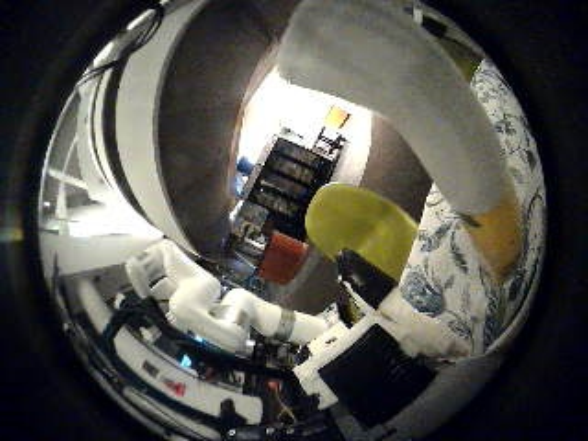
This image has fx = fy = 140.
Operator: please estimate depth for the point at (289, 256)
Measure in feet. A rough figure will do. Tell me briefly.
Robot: About 9 feet from the camera.
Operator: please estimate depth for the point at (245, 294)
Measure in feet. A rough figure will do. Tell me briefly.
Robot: 1 foot from the camera.
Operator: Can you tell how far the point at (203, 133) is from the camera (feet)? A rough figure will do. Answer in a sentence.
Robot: The camera is 5 feet from the point at (203, 133).
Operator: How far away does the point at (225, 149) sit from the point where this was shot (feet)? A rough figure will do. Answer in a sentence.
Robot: Its depth is about 8 feet.
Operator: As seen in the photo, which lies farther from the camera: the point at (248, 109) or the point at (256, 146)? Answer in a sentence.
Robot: The point at (256, 146) is farther.
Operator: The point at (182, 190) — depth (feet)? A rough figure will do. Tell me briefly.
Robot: Depth: 6 feet.
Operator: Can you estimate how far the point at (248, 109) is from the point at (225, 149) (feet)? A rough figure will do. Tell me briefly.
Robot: Best guess: 4 feet.
